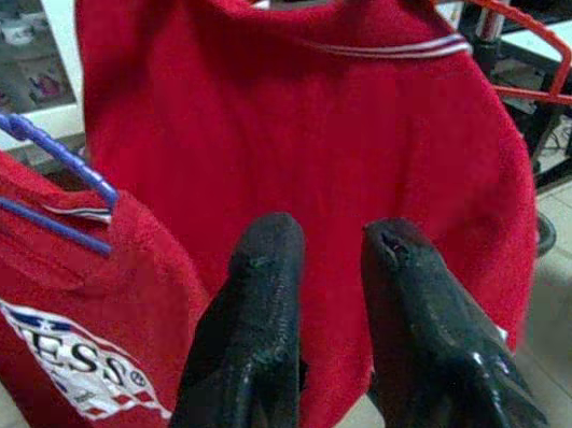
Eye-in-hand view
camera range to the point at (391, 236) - 82 mm
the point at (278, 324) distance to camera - 65 mm
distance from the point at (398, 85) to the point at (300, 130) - 57 mm
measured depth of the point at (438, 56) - 206 mm
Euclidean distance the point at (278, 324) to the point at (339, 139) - 182 mm
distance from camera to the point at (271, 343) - 62 mm
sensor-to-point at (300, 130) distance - 243 mm
